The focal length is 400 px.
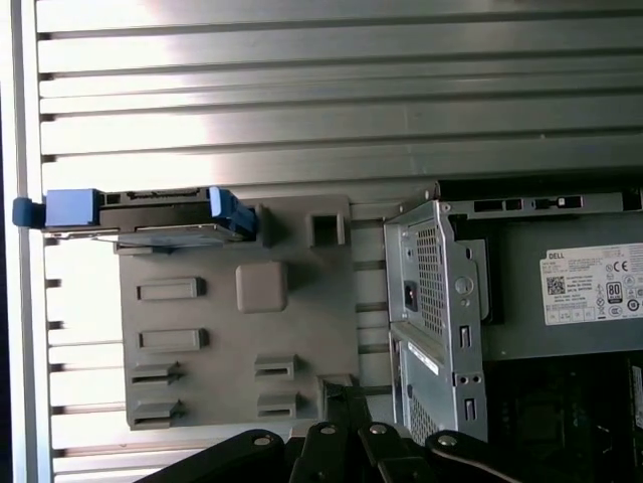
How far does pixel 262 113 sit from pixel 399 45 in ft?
0.491

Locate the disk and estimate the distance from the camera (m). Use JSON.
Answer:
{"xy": [152, 215], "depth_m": 0.223}

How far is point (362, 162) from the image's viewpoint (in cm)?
38.2

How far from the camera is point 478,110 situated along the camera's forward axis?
0.387m

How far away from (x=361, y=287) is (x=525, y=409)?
0.183 m

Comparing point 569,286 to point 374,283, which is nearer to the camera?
point 569,286

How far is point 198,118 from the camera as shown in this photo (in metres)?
0.380

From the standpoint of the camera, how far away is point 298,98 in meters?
0.383

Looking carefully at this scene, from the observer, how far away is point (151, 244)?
320 millimetres

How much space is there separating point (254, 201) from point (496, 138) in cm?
24.3

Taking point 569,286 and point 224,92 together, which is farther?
point 224,92

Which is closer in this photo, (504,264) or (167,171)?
(504,264)

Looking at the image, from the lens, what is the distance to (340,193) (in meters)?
0.381

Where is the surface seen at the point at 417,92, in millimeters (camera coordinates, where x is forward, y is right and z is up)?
(386, 93, 150)

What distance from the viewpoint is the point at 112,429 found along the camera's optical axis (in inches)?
14.51

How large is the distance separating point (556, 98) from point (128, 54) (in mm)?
421

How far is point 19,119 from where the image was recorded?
37.6cm

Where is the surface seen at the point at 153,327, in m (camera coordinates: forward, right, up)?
(0.364, -0.155, -0.075)
